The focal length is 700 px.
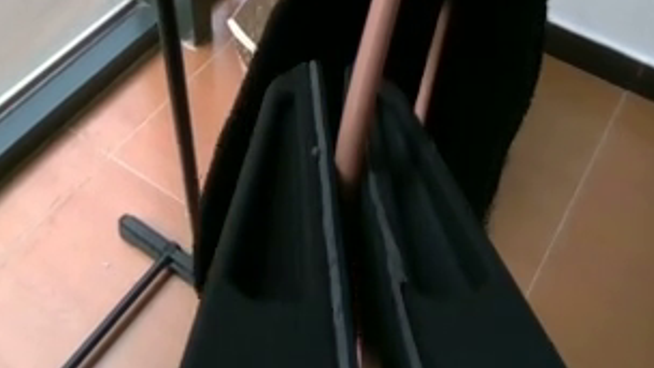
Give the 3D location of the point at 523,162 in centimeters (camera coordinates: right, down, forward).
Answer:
(38.1, -4.5, 139.7)

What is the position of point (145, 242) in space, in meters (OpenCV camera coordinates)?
(-0.319, 0.100, 1.222)

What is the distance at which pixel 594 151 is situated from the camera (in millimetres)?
1424

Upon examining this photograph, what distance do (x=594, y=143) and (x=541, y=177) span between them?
156 mm

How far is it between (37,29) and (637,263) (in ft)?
3.990

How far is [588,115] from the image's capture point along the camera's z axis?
1477 millimetres

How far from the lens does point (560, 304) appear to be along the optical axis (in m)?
1.237

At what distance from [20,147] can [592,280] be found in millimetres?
1074

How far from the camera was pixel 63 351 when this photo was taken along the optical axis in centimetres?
112.2

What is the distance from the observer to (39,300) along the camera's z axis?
1.165 meters

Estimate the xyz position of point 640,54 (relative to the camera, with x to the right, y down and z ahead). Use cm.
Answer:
(63.8, -26.7, 145.4)

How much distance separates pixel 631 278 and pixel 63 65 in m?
1.163

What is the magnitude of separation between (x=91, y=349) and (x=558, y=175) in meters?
0.906

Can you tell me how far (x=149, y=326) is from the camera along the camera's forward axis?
1.157 m

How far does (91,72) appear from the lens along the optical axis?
4.607ft

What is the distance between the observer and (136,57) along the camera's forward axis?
148.4 centimetres

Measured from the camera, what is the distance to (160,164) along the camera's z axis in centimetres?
133.4
